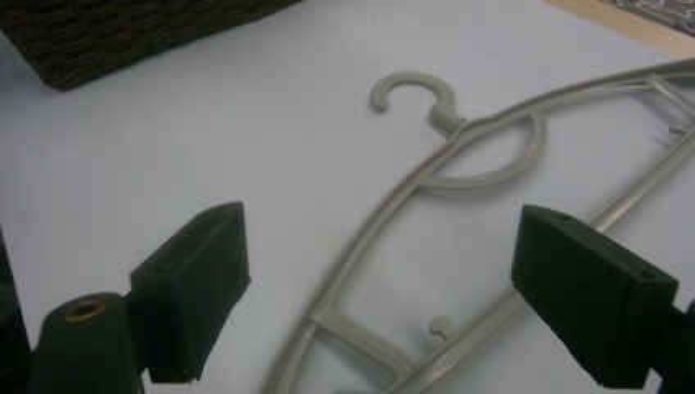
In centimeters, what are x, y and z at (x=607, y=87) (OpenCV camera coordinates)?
(20.3, -8.5, 27.5)

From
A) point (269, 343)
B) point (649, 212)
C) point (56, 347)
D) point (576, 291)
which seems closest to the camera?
point (56, 347)

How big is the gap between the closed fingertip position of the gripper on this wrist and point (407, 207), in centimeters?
11.3

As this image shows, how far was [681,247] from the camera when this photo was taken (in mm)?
203

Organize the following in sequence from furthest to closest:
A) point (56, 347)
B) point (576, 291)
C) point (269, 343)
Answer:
point (269, 343)
point (576, 291)
point (56, 347)

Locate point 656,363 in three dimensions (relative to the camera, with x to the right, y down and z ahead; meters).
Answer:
(0.056, 0.030, 0.065)

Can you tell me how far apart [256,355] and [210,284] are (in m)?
0.113

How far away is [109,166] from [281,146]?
119mm

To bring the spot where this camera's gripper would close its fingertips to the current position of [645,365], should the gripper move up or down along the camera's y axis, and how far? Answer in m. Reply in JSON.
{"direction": "down", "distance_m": 0.025}

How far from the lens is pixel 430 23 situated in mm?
349

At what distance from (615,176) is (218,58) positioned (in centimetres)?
32.4

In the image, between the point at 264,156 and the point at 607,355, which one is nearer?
the point at 607,355

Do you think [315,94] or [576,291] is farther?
[315,94]

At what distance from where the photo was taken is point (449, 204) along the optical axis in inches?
8.80

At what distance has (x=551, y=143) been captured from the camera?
0.253 m

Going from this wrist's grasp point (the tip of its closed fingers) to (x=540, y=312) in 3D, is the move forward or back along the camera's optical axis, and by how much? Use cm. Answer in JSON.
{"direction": "back", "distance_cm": 2.4}

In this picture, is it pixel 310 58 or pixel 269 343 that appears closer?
pixel 269 343

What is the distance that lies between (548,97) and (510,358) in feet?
0.642

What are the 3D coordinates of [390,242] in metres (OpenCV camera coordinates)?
(0.026, 0.026, 0.208)

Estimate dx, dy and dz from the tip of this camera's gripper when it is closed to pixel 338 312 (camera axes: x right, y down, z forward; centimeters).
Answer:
(-1.3, 5.0, 6.2)

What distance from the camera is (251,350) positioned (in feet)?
0.571

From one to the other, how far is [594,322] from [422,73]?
0.259 m

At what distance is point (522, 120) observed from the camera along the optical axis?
0.870 feet

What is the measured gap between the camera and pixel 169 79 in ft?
0.986

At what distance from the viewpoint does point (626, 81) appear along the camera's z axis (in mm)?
276

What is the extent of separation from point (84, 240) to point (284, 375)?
0.494 feet

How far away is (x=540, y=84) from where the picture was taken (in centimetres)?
29.1
